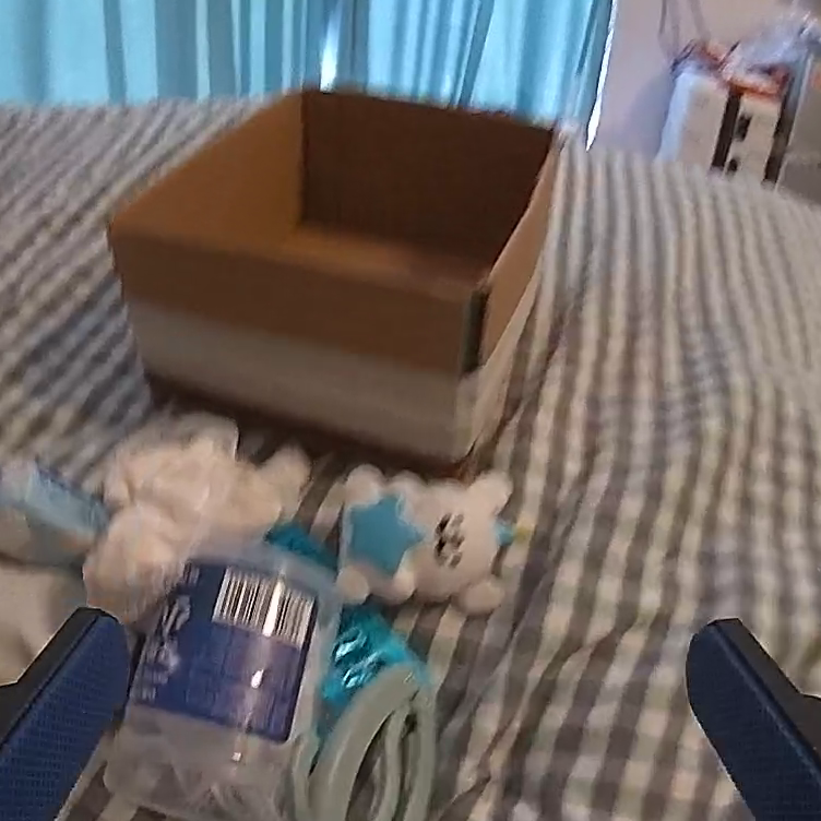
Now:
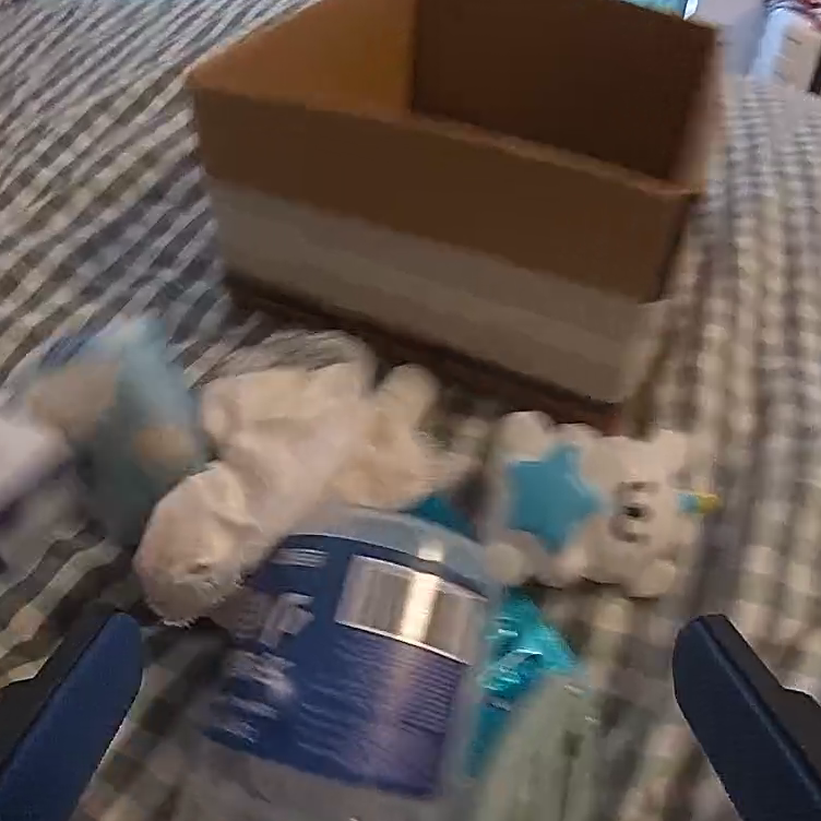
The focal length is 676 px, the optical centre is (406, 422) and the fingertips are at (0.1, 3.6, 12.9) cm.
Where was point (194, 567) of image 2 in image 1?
[116, 585]
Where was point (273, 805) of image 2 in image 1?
[171, 741]
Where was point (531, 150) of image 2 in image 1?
[370, 267]
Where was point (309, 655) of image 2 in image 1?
[193, 641]
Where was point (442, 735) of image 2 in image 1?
[289, 697]
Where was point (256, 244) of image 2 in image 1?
[165, 348]
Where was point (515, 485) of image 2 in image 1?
[351, 524]
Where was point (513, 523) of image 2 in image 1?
[353, 553]
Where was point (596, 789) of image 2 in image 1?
[437, 760]
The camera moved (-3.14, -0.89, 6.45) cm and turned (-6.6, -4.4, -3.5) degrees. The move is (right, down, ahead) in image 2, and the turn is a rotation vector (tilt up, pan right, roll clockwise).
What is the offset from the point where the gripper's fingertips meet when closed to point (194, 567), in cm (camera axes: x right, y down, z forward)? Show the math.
In image 1: (116, 585)
Lens distortion: too large to triangulate
Depth ≈ 14.0 cm
Right of the camera ≈ -4.6 cm
Down from the camera ≈ 3.2 cm
Offset = (right, down, depth) - fingertips = (-4.6, 3.2, 14.0) - (0.1, 3.6, 12.9) = (-4.7, -0.4, 1.1) cm
If I closed now, would that point be between the fingertips? maybe
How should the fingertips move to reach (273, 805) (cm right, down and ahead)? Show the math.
In image 1: (171, 741)
Lens distortion: noticeable, but triangulation still works here
Without the rotation = (171, 741) rotated by (6.6, 4.4, 3.5) degrees = (221, 632)
Shift in y = 632 - 805 = -173 px
Pixels from centre = 632 - 422 = 210 px
Depth = (focal length · move down - pixels from centre · move ahead) / shift = (676 · (-0.89) - 210 · 6.45) / (-173) = (-601.64 - 1354.5) / (-173) = -1956.14 / (-173) = 11.3 cm
Right of the camera ≈ -2.6 cm
Down from the camera ≈ 7.4 cm
Offset = (right, down, depth) - fingertips = (-2.6, 7.4, 11.3) - (0.1, 3.6, 12.9) = (-2.7, 3.8, -1.6) cm
If I closed now, would that point be between the fingertips? no
